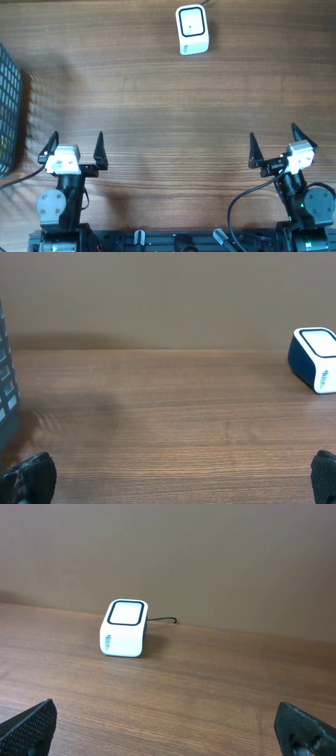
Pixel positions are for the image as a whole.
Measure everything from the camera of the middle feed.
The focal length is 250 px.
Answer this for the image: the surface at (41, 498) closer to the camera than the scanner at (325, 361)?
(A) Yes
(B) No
A
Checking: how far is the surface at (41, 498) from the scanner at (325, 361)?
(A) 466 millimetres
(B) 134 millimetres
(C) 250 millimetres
A
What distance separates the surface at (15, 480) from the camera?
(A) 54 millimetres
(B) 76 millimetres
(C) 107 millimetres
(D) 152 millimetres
B
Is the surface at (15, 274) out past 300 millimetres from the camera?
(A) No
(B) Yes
B
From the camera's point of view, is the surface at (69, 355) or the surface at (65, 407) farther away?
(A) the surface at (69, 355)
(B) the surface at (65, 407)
A
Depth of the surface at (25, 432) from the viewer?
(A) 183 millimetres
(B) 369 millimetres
B
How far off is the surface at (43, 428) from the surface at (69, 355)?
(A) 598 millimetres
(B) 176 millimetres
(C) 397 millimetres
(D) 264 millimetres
D
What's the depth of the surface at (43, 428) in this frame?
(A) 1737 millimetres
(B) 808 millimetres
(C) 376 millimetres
C
